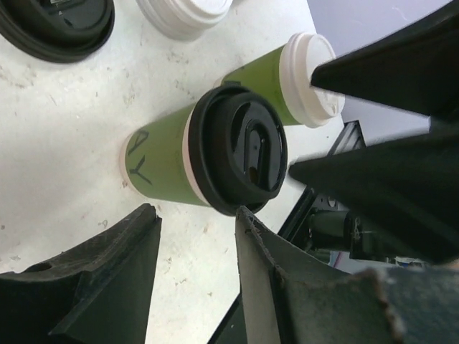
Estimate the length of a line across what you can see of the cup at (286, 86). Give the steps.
True size ~ 8.1 cm
Endpoints: (267, 53), (311, 127)
Size in the image = sqrt((311 - 267)**2 + (127 - 53)**2) = 86 px
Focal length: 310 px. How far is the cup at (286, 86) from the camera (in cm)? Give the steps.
Distance = focal length * true size / size in the image = 310 * 8.1 / 86 = 29.2 cm
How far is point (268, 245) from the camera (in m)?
0.093
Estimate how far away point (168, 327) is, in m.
0.294
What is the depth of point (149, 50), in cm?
29.2
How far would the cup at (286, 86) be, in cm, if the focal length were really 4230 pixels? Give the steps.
Distance = focal length * true size / size in the image = 4230 * 8.1 / 86 = 398.4 cm
